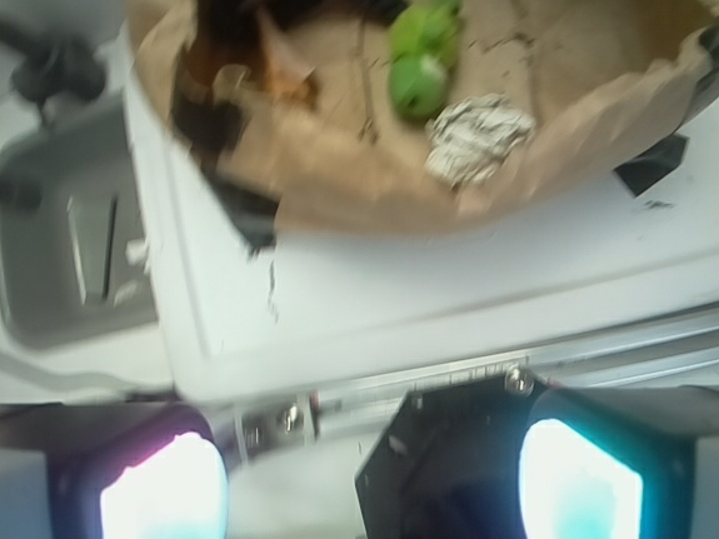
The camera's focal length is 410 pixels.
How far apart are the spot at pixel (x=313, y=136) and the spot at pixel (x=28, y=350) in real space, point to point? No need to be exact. about 0.35 m
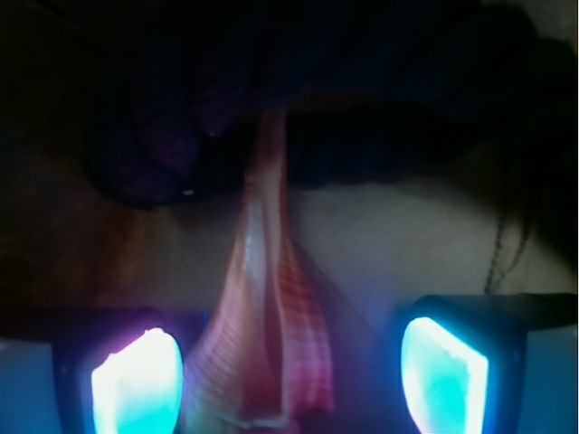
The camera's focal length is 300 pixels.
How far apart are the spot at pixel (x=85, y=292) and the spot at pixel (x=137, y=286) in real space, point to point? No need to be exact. about 0.02 m
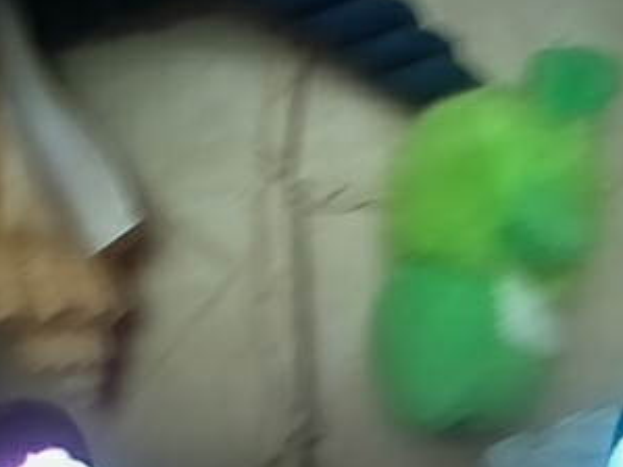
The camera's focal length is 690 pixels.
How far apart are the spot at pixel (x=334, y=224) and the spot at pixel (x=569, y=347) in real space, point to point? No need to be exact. about 0.06 m
